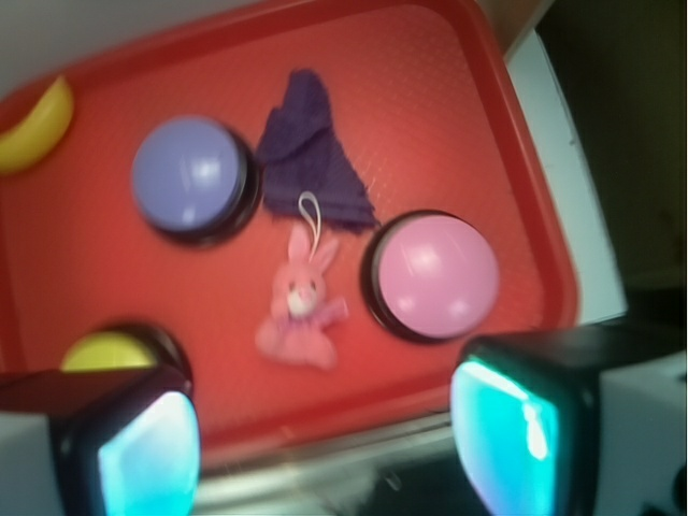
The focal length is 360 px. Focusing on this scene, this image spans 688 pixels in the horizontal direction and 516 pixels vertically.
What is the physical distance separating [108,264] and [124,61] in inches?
6.07

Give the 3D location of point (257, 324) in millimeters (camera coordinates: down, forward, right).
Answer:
(41, 240, -47)

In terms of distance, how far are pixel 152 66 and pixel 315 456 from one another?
30.4 centimetres

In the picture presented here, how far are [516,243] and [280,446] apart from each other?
20.9 centimetres

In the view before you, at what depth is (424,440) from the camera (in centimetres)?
22.5

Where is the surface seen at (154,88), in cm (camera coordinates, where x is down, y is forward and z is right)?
(-13.2, 25.9, -13.0)

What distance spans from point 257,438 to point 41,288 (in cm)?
19.1

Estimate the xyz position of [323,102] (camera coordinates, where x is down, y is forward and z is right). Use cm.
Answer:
(-11.0, 24.1, -0.3)

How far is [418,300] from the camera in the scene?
20.9cm

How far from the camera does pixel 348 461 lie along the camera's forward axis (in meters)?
0.224

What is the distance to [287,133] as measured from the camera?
0.228 metres

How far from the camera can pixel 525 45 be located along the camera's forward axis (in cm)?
26.0

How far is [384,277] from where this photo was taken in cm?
21.2

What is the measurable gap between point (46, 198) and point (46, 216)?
1.4 centimetres

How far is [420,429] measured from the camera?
0.226 m

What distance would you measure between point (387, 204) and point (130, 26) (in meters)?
0.230

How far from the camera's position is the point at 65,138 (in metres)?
0.257

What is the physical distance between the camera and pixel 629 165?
244mm
